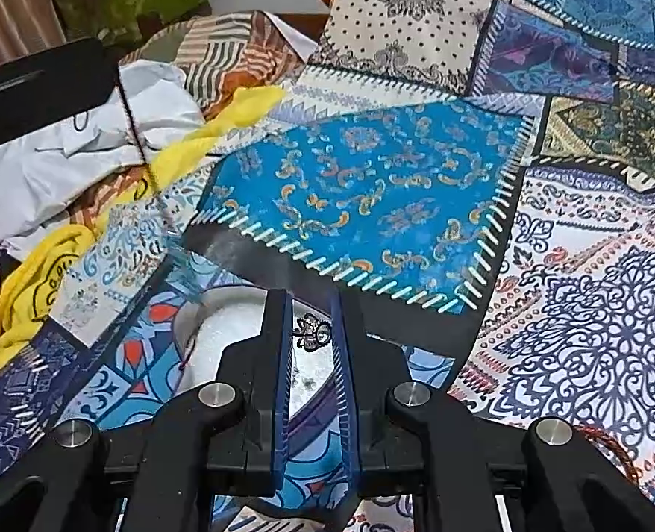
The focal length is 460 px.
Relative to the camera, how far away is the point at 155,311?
0.941 feet

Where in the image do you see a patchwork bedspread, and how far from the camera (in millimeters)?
(580, 221), 283 millimeters

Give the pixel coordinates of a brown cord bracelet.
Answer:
(613, 449)

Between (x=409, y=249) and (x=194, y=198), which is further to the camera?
(x=194, y=198)

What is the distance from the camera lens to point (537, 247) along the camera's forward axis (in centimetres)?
28.5

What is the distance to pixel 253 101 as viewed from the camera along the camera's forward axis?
0.579 metres

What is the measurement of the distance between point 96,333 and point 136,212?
10.8 cm

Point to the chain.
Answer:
[139,146]

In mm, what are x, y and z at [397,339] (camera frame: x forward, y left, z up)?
(263, -40, -43)

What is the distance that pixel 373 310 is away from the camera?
0.278 meters

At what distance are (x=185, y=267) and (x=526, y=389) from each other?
0.220 metres

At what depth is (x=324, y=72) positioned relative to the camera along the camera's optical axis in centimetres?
58.0

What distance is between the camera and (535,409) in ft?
0.594

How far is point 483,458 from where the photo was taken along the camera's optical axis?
0.228ft

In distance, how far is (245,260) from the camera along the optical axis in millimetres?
302

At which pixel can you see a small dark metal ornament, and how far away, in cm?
(312,331), 24.8 cm

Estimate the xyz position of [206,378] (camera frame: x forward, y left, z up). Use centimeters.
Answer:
(23.0, 6.2, -6.0)

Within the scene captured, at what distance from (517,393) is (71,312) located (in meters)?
0.344

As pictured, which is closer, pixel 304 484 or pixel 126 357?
pixel 304 484

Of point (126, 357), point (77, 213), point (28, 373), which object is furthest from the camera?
point (77, 213)

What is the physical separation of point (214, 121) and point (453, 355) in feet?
1.429
